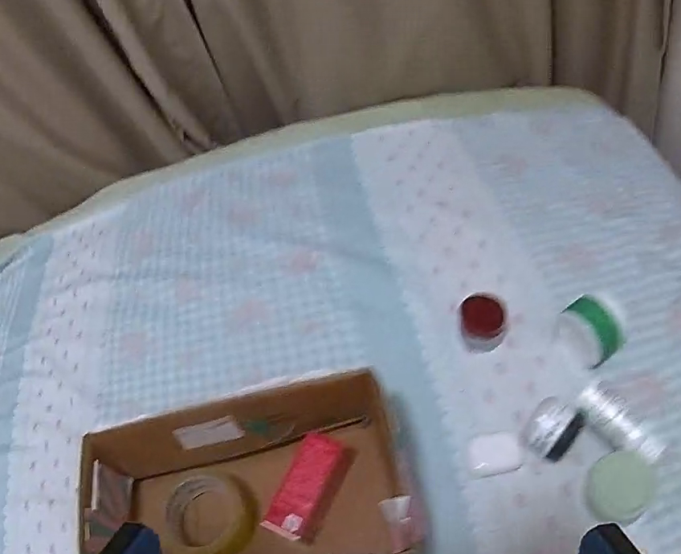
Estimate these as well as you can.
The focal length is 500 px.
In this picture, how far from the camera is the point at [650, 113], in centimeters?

It's 82.5 cm away.

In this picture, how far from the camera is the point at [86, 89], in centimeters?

It's 79.6 cm away.

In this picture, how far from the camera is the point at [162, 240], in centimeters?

It's 73.9 cm away.

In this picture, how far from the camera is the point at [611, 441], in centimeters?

It's 39.4 cm away.

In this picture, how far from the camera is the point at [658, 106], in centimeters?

It's 81.9 cm away.

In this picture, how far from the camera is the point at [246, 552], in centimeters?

It's 40.7 cm away.

